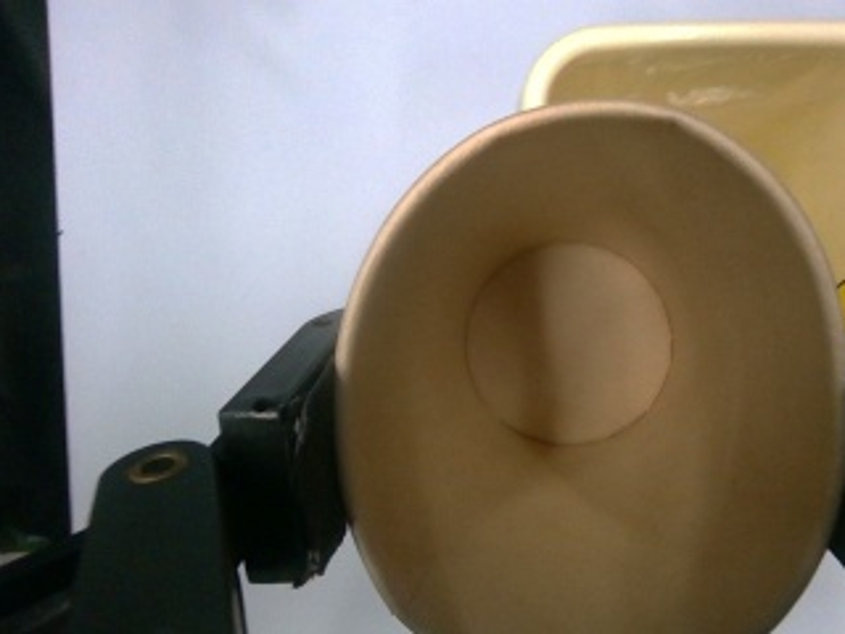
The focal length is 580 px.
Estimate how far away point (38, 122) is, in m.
0.330
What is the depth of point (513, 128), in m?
0.070
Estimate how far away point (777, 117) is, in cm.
25.5
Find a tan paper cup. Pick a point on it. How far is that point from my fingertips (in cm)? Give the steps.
Where the fingertips would meet: at (551, 350), depth ≈ 11.2 cm
Tan paper cup: at (595, 384), depth ≈ 14.3 cm
Ahead = object depth - fingertip depth = 14.3 - 11.2 = 3.1 cm
Right of the fingertips ≈ 1.3 cm
Down from the fingertips ≈ 1.0 cm
Straight-line distance = √(ahead² + right² + down²) = √(3.1² + 1.3² + 1.0²) = 3.5 cm
